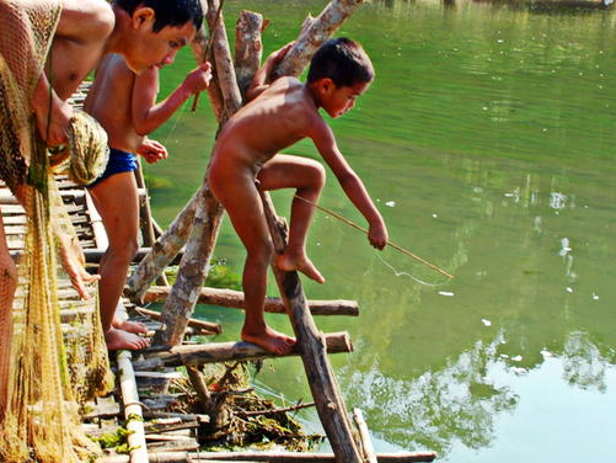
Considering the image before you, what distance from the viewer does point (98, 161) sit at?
2791mm

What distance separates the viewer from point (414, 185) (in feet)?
30.5

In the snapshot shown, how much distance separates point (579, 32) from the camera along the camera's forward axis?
22.0 meters

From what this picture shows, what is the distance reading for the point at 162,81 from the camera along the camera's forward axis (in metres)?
12.1

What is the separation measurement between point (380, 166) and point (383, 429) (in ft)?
16.1

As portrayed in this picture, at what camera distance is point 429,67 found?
16.0 m

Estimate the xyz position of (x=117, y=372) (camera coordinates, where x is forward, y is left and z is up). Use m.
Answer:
(3.63, 0.70, -0.51)

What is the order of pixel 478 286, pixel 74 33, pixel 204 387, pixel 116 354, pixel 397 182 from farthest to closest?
pixel 397 182 → pixel 478 286 → pixel 204 387 → pixel 116 354 → pixel 74 33

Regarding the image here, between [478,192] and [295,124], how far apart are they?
5878 mm

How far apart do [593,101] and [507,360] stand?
8674 millimetres

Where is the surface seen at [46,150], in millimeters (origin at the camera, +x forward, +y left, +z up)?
(2807, 741, 228)

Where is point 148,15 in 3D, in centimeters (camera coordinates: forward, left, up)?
(288, 47, 63)

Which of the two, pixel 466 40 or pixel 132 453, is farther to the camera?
pixel 466 40

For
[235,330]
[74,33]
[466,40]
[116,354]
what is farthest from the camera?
[466,40]

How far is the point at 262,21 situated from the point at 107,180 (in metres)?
1.05

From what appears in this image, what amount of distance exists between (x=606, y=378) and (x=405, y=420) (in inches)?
55.3

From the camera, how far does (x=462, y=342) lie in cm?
619

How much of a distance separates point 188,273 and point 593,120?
9.55 metres

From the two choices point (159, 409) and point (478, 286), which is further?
point (478, 286)

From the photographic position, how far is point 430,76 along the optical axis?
15.1 metres

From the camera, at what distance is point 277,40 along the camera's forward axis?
1680 cm

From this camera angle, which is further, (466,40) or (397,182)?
(466,40)

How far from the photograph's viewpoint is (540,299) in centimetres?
684
